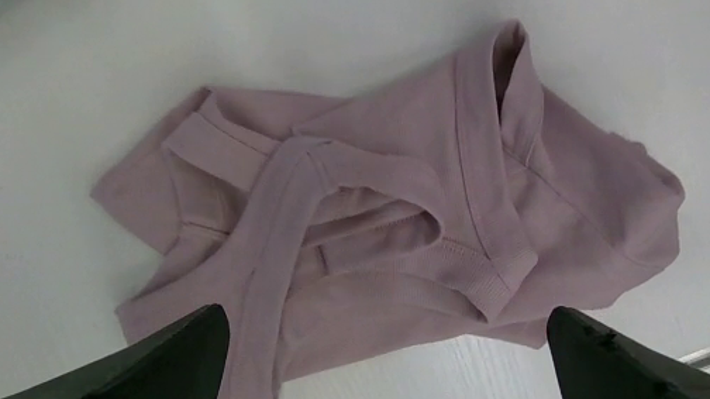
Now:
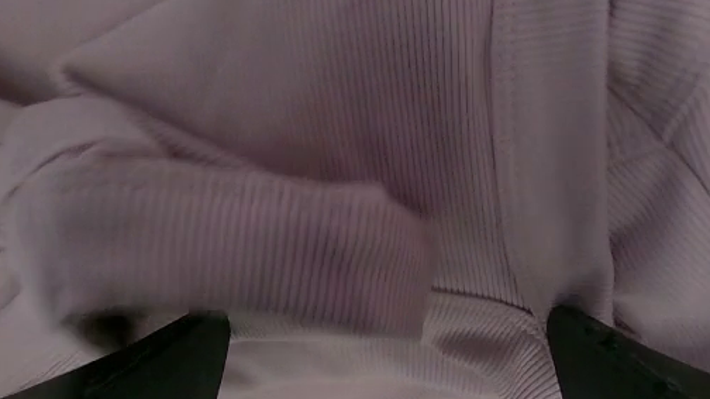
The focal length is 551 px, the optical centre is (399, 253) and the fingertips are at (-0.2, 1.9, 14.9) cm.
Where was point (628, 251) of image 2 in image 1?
[521, 211]
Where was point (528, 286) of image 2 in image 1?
[484, 234]
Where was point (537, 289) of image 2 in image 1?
[487, 235]
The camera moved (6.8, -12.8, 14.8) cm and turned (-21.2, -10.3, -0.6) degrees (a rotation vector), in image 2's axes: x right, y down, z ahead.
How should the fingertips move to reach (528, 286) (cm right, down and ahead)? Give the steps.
In image 1: (484, 234)
Lens distortion: small
Corrected for the turn = (484, 234) rotated by (21.2, 10.3, 0.6) degrees = (605, 12)
Parallax in y = 12 - 286 = -274 px
Pixels from centre = 12 - 253 = -241 px
Depth = (focal length * move down - pixels from centre * move ahead) / parallax = (551 * (-12.8) - (-241) * 14.8) / (-274) = (-7052.8 - (-3566.8)) / (-274) = -3486 / (-274) = 12.7 cm
Right of the camera = (x - centre x) * depth / focal length = (528 - 399) * 12.7 / 551 = 3.0 cm
Down from the camera = (y - centre y) * depth / focal length = (286 - 253) * 12.7 / 551 = 0.8 cm
From the fingertips = (right, down, depth) - fingertips = (3.0, 0.8, 12.7) - (-0.2, 1.9, 14.9) = (3.2, -1.1, -2.2) cm
Between the fingers? no
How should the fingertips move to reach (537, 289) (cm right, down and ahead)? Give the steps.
In image 1: (487, 235)
Lens distortion: small
Corrected for the turn = (487, 235) rotated by (21.2, 10.3, 0.6) degrees = (608, 13)
Parallax in y = 13 - 289 = -276 px
Pixels from centre = 13 - 253 = -240 px
Depth = (focal length * move down - pixels from centre * move ahead) / parallax = (551 * (-12.8) - (-240) * 14.8) / (-276) = (-7052.8 - (-3552)) / (-276) = -3500.8 / (-276) = 12.7 cm
Right of the camera = (x - centre x) * depth / focal length = (537 - 399) * 12.7 / 551 = 3.2 cm
Down from the camera = (y - centre y) * depth / focal length = (289 - 253) * 12.7 / 551 = 0.8 cm
From the fingertips = (right, down, depth) - fingertips = (3.2, 0.8, 12.7) - (-0.2, 1.9, 14.9) = (3.4, -1.1, -2.2) cm
Between the fingers? no
